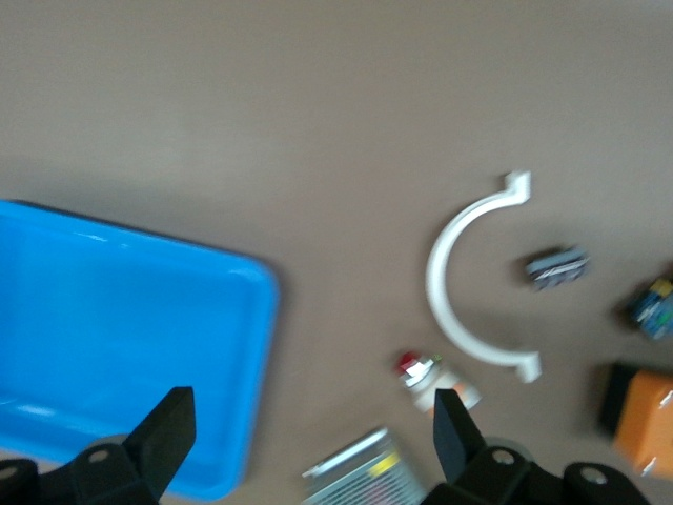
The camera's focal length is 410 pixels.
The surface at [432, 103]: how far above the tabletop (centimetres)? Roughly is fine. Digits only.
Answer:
0
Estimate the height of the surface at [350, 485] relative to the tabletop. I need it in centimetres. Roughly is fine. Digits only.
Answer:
4
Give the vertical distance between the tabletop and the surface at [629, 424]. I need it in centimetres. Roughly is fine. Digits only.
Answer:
3
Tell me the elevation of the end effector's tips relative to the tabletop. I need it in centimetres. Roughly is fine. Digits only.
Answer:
25
